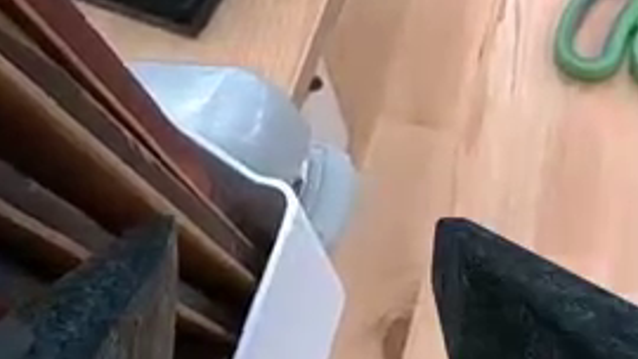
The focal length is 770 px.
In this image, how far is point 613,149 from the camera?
37.2cm

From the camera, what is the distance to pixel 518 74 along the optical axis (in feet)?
1.316

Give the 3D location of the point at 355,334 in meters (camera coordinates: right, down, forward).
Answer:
(0.015, 0.070, 0.359)

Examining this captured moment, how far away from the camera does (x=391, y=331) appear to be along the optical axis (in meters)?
0.356

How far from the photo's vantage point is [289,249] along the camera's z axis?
16.4 cm

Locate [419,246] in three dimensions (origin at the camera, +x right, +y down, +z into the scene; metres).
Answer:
(0.046, 0.031, 0.371)

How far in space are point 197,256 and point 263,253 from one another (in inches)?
1.18

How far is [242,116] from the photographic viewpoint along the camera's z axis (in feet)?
0.604

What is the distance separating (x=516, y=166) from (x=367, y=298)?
9.6cm

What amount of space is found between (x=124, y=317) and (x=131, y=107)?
0.047m

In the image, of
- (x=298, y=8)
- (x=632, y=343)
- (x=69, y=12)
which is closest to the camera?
(x=632, y=343)

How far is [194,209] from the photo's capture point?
136 millimetres

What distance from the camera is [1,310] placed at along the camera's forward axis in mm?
94

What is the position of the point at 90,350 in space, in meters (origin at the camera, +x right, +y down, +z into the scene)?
(-0.020, 0.015, 0.067)

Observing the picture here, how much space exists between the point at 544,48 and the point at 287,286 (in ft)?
0.924

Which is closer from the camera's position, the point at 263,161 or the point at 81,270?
the point at 81,270

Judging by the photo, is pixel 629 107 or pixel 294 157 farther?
pixel 629 107

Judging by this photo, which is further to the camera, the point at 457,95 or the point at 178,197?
the point at 457,95

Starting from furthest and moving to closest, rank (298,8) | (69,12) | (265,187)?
(298,8) → (265,187) → (69,12)

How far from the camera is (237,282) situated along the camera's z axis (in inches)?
6.04

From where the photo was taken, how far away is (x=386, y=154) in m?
0.396

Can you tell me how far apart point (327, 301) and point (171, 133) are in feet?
0.279
